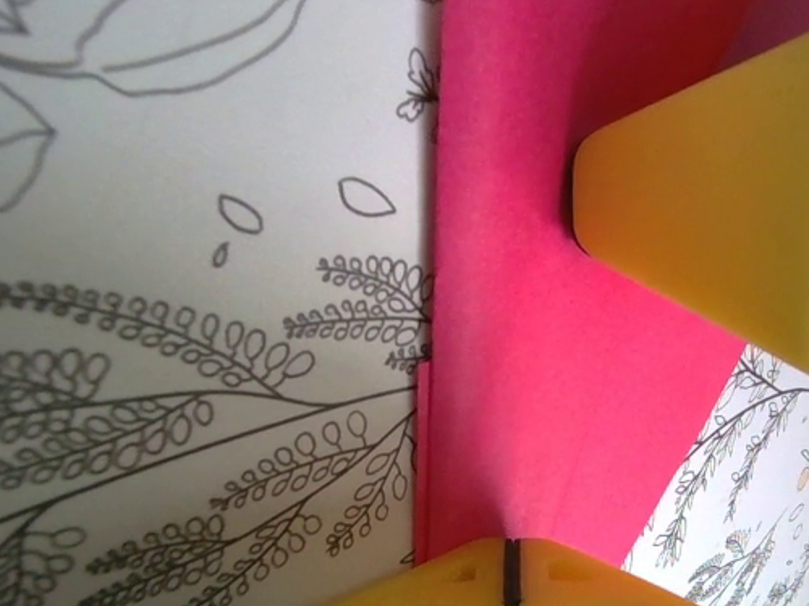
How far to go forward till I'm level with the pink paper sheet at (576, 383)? approx. 0.5 inches
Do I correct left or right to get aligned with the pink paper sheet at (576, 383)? right
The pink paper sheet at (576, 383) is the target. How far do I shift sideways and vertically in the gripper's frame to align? right by 0.4 inches; up by 1.0 inches
